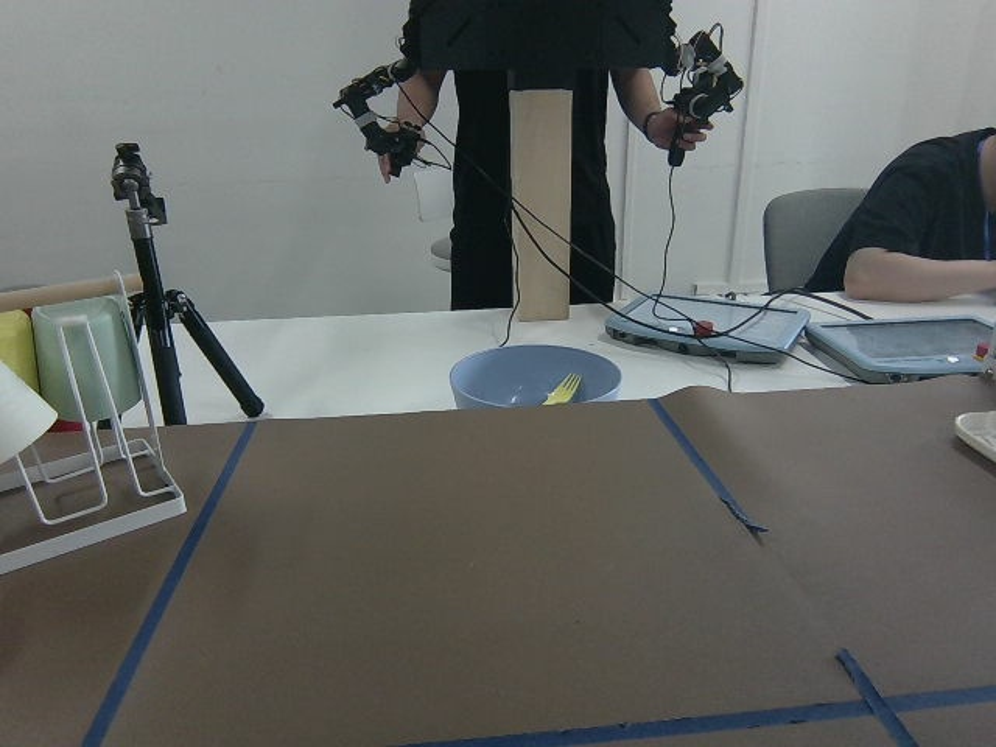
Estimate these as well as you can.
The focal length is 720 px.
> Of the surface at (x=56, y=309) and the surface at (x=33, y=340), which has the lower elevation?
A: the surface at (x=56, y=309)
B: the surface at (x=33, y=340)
B
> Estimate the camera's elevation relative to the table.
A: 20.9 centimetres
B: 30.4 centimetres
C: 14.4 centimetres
B
